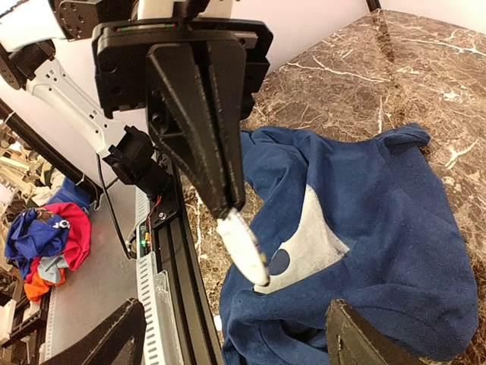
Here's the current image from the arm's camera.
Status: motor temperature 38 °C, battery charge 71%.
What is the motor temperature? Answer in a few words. 38 °C
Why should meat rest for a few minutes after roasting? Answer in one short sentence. Resting helps the meat keep its juices when it is sliced.
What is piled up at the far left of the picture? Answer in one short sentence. It is a pile of colourful cloth items.
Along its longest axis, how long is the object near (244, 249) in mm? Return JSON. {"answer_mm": 33}
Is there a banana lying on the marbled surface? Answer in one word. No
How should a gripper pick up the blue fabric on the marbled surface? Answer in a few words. Pinch a raised fold and lift gently.
